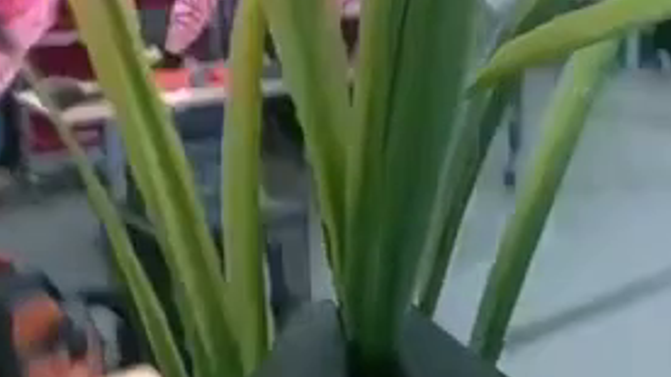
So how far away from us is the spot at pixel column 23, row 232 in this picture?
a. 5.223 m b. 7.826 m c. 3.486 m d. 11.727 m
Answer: c. 3.486 m
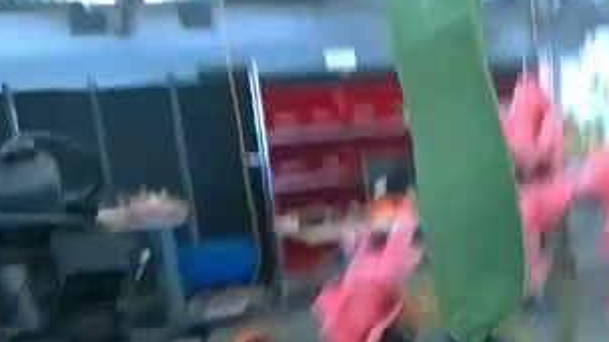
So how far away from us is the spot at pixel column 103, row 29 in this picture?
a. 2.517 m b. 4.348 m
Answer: b. 4.348 m
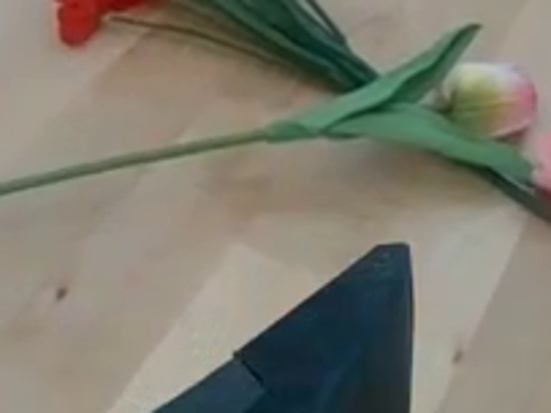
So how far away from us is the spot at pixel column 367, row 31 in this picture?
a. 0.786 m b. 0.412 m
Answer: b. 0.412 m
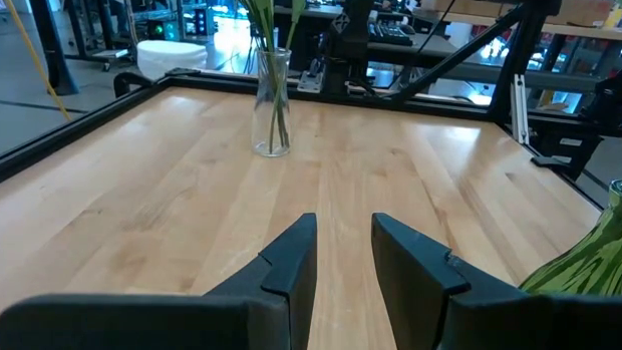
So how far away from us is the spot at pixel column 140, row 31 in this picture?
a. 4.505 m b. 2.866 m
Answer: a. 4.505 m
